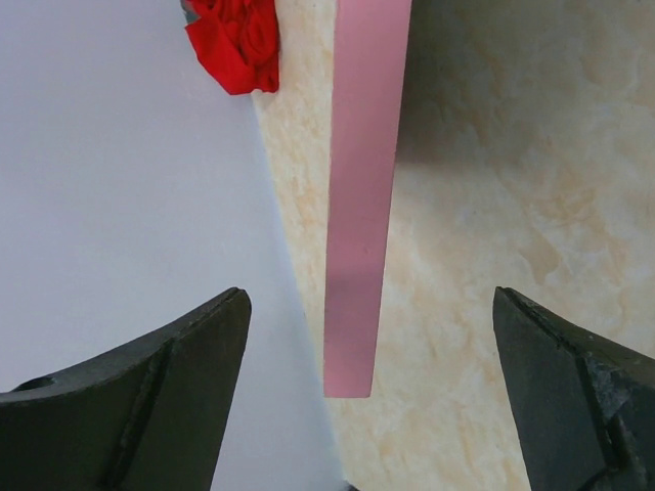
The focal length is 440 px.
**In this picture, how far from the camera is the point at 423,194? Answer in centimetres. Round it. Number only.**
39

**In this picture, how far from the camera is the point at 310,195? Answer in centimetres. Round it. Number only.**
60

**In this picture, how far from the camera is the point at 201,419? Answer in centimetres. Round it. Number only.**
11

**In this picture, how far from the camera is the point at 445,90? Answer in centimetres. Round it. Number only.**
34

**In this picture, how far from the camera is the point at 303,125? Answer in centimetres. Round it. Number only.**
57

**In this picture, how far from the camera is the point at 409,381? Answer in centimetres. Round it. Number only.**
48

